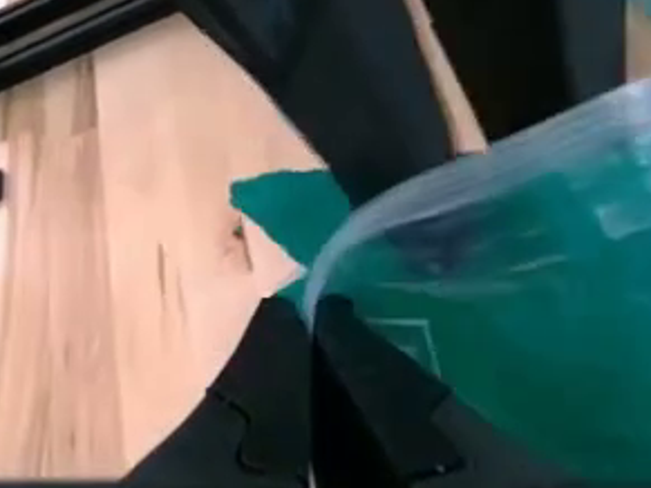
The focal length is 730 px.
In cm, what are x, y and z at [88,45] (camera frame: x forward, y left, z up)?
(53.2, 18.2, 15.2)

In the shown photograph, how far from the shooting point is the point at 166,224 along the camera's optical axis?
0.436m

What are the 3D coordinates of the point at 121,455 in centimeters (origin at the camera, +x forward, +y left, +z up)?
(37.1, 10.7, -11.0)

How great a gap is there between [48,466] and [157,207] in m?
0.163

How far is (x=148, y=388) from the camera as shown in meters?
0.386

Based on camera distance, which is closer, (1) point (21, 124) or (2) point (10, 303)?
(2) point (10, 303)

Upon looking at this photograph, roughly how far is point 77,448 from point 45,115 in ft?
0.848

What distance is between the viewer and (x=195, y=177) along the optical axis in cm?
44.6

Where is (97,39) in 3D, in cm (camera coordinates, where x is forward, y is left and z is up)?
(53.0, 17.4, 15.6)

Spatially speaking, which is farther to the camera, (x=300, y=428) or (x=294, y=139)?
(x=294, y=139)

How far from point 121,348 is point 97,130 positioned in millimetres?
171

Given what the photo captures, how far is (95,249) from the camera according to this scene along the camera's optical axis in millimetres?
442

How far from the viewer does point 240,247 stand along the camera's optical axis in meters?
0.412

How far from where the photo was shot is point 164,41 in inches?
20.25

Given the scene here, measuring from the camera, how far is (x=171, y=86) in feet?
1.610

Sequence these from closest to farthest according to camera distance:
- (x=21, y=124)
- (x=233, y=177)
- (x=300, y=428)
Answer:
(x=300, y=428) < (x=233, y=177) < (x=21, y=124)

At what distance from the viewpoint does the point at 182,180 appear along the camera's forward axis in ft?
1.470

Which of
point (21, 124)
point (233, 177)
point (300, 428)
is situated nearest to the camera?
point (300, 428)

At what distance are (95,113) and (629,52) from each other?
1.120ft

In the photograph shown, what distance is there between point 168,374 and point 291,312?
306 millimetres

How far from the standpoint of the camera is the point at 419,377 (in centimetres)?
7.9
